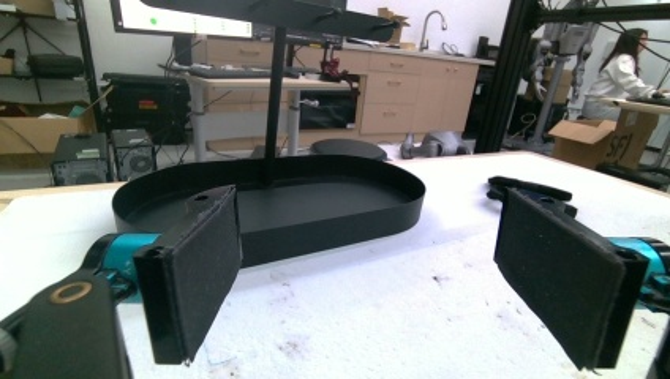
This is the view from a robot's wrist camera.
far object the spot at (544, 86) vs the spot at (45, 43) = The spot at (544, 86).
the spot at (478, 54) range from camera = 3.4m.
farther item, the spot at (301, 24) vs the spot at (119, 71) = The spot at (119, 71).
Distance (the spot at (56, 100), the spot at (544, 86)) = 4.0m.
